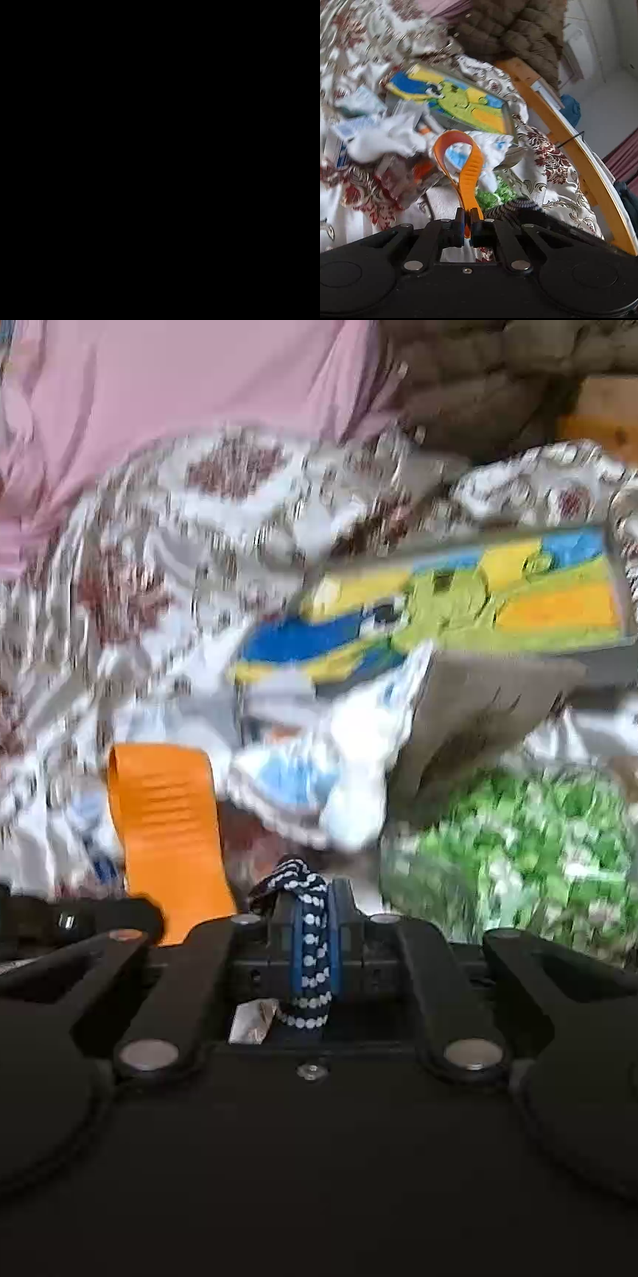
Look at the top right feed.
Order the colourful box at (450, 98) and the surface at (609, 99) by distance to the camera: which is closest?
the colourful box at (450, 98)

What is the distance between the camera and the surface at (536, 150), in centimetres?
approx. 51.0 cm

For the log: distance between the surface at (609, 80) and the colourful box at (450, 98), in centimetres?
approx. 322.4 cm

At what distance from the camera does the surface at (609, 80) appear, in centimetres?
approx. 237.2 cm

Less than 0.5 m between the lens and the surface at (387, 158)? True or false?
true

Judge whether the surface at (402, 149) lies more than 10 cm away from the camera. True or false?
true

